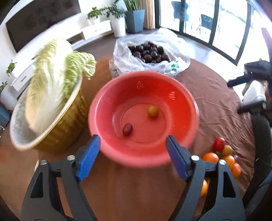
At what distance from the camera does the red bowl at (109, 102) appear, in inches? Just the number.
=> 8.5
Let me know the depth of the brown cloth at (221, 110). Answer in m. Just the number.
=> 0.217
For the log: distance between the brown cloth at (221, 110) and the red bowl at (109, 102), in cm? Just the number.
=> 29.8
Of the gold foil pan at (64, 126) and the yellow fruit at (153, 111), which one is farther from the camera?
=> yellow fruit
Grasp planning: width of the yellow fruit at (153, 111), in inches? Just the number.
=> 1.0
